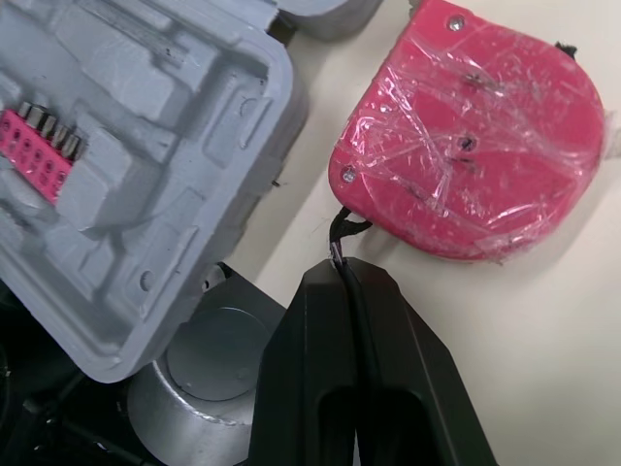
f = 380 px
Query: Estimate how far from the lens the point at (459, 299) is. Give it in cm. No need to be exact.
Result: Somewhere near 10 cm.
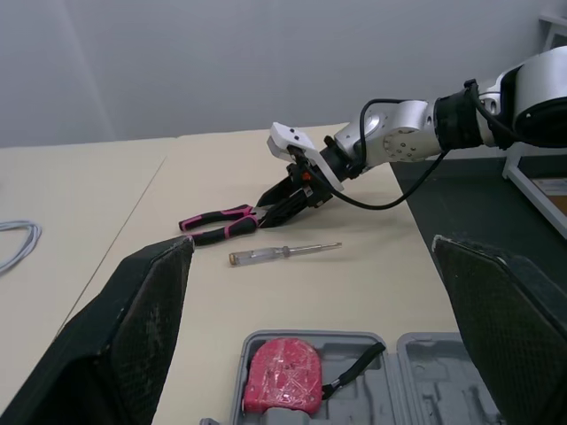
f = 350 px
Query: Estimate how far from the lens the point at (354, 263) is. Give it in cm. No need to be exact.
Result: Somewhere near 39 cm.
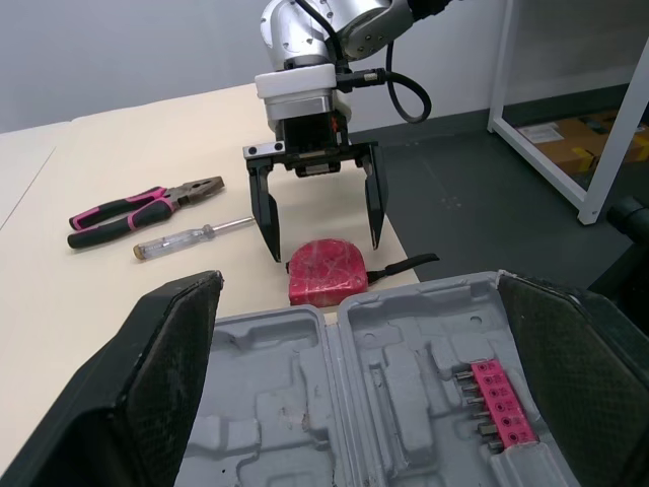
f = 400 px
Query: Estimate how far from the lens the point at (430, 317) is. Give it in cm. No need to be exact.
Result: Somewhere near 27 cm.
